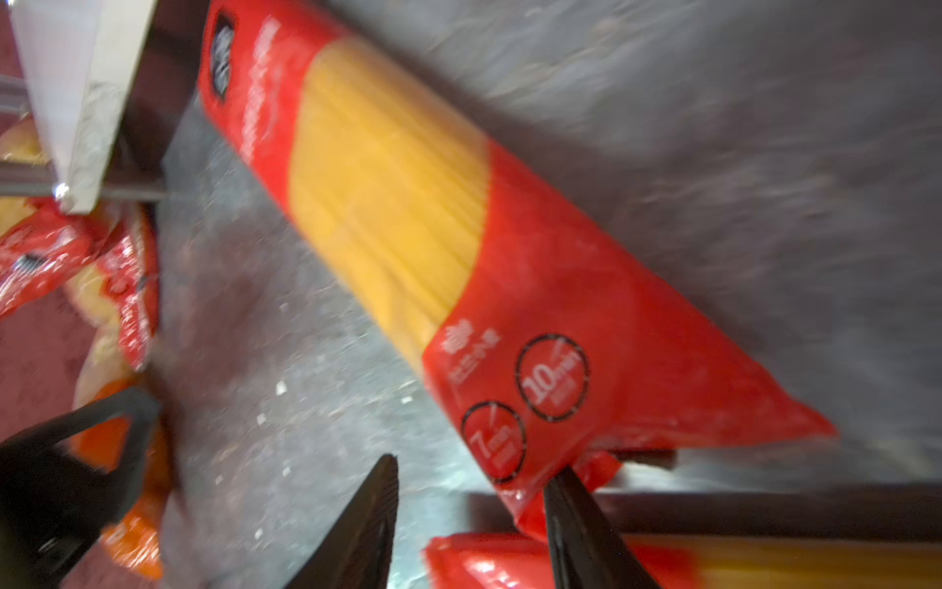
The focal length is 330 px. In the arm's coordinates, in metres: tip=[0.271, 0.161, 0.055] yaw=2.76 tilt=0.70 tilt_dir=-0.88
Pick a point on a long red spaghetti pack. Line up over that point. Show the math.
Long red spaghetti pack: at (567, 361)
Spot straight below the gripper: (527, 410)
Offset right in the image: about 0.025 m
Offset up in the image: about 0.034 m
Image right, in the arm's axes = (cos(yaw), sin(yaw)) = (cos(2.76), sin(2.76)) = (-0.928, 0.372)
Image up, in the arm's axes = (-sin(yaw), cos(yaw)) = (-0.372, -0.928)
Move = offset right * image right + offset up * image up = 0.025 * (-0.928, 0.372) + 0.034 * (-0.372, -0.928) = (-0.036, -0.022) m
New position = tip + move = (0.271, 0.161) + (-0.036, -0.022) = (0.235, 0.139) m
Length of the move = sqrt((-0.036)^2 + (-0.022)^2) = 0.042 m
Lined up already (within 0.02 m)? 0.042 >= 0.02, so no
